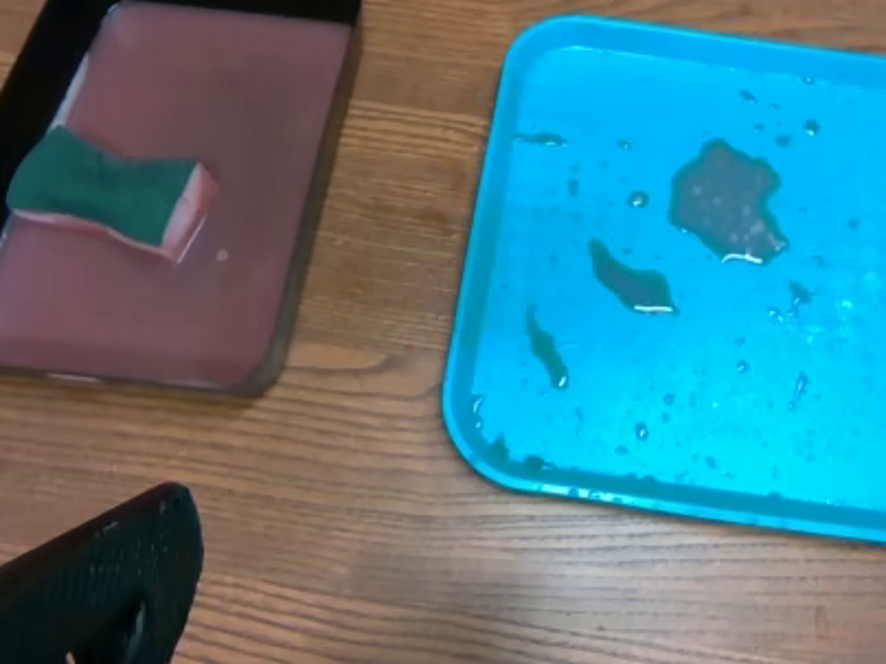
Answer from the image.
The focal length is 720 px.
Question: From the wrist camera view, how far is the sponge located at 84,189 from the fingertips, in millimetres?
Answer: 382 mm

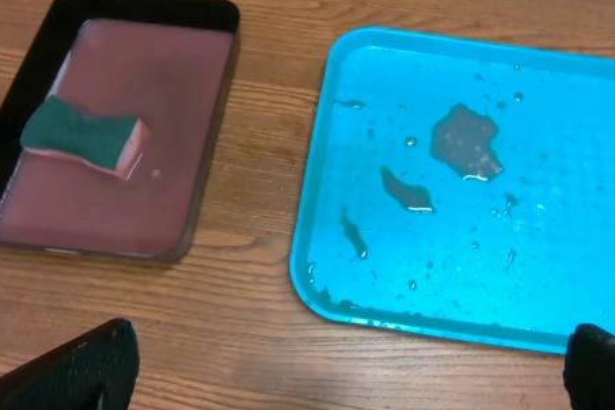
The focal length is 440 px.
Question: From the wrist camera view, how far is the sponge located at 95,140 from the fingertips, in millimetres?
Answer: 364 mm

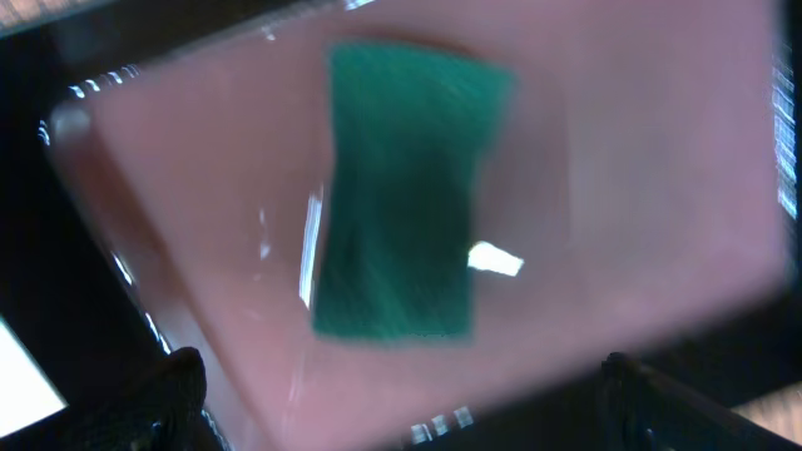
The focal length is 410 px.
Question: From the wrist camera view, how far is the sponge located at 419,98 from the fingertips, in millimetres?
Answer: 89 mm

